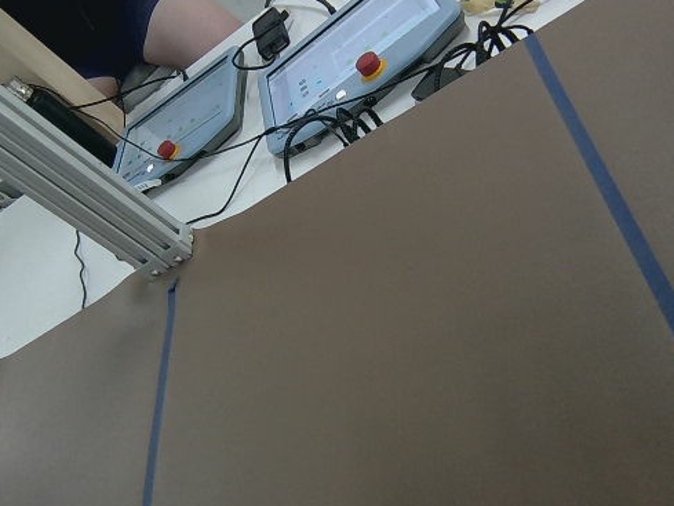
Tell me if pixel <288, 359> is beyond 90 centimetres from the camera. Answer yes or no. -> no
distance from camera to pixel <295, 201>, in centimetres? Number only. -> 59.6
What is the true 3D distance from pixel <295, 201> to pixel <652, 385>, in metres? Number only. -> 0.359
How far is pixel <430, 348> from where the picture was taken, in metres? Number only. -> 0.413
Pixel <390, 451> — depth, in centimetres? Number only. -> 38.9
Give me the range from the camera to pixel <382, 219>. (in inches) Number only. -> 20.1
